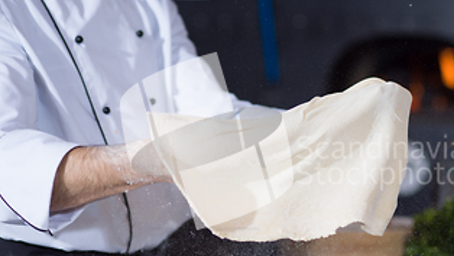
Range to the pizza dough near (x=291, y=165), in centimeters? 204.8
